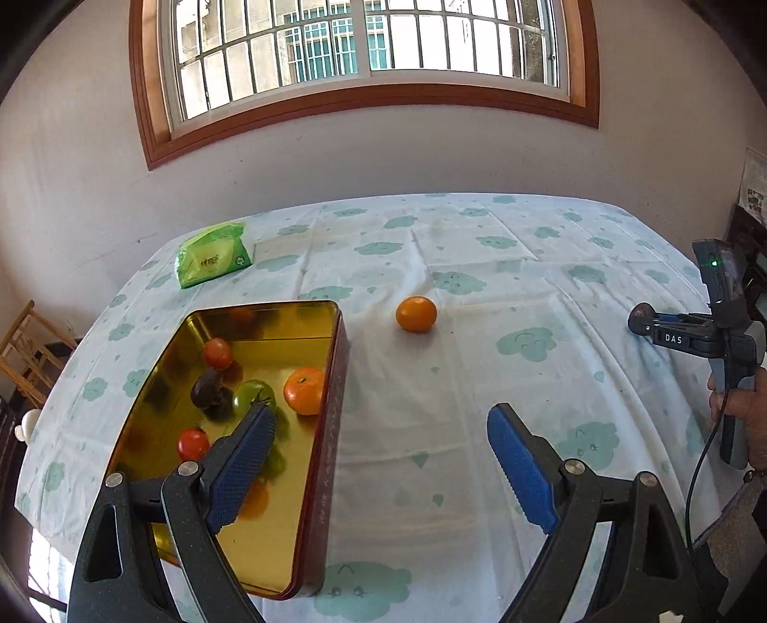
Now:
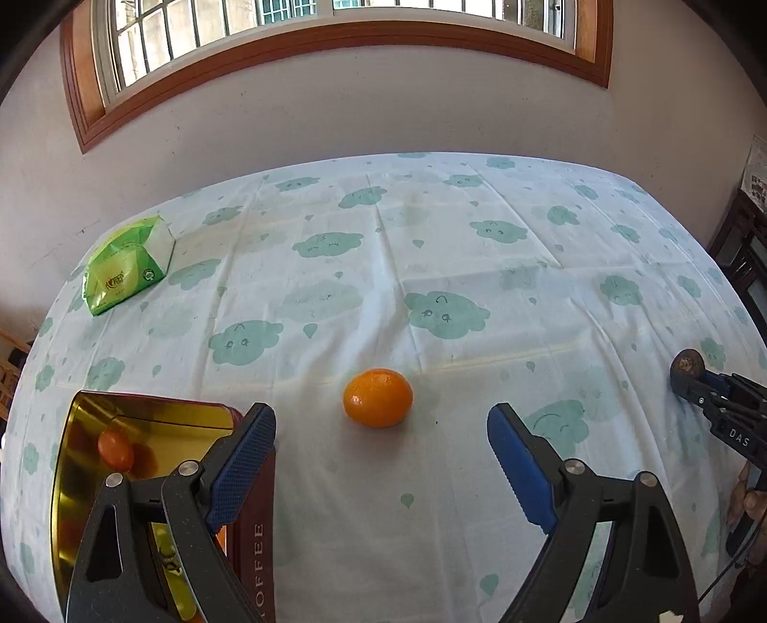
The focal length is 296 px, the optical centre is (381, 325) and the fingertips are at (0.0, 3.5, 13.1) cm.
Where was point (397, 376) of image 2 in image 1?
[427, 300]
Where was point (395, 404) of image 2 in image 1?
[427, 315]
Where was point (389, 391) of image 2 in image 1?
[423, 308]
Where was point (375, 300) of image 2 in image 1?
[412, 275]
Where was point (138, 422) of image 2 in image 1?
[234, 344]
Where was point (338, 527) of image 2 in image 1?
[390, 386]
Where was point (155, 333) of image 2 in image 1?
[249, 295]
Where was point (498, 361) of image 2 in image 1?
[491, 306]
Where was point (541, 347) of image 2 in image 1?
[521, 300]
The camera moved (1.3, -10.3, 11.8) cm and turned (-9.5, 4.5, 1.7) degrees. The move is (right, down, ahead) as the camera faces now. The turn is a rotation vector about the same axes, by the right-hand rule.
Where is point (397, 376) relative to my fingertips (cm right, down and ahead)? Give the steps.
In image 1: (427, 300)
Lens distortion: small
Corrected for the turn = (427, 300) rotated by (9.5, -4.5, -1.7) degrees = (403, 249)
Parallax in y = 249 − 376 = -127 px
Pixels from centre = 249 − 325 = -76 px
Depth = (focal length × move down − pixels from centre × move ahead) ÷ parallax = (296 × (-10.3) − (-76) × 11.8) ÷ (-127) = (-3048.8 − (-896.8)) ÷ (-127) = -2152 ÷ (-127) = 16.9 cm
Right of the camera = (x − centre x) × depth ÷ focal length = (397 − 381) × 16.9 ÷ 296 = 0.9 cm
Down from the camera = (y − centre y) × depth ÷ focal length = (376 − 325) × 16.9 ÷ 296 = 2.9 cm
Offset = (right, down, depth) − fingertips = (0.9, 2.9, 16.9) − (0.0, 3.5, 13.1) = (0.9, -0.6, 3.8) cm
Would closing now pinch that exact spot? no
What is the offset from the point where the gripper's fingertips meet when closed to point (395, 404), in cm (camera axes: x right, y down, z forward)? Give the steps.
In image 1: (427, 315)
Lens distortion: small
Corrected for the turn = (427, 315) rotated by (9.5, -4.5, -1.7) degrees = (403, 264)
Parallax in y = 264 − 404 = -140 px
Pixels from centre = 264 − 325 = -61 px
Depth = (focal length × move down − pixels from centre × move ahead) ÷ parallax = (296 × (-10.3) − (-61) × 11.8) ÷ (-140) = (-3048.8 − (-719.8)) ÷ (-140) = -2329 ÷ (-140) = 16.6 cm
Right of the camera = (x − centre x) × depth ÷ focal length = (395 − 381) × 16.6 ÷ 296 = 0.8 cm
Down from the camera = (y − centre y) × depth ÷ focal length = (404 − 325) × 16.6 ÷ 296 = 4.4 cm
Offset = (right, down, depth) − fingertips = (0.8, 4.4, 16.6) − (0.0, 3.5, 13.1) = (0.8, 0.9, 3.5) cm
Would closing now pinch that exact spot? no
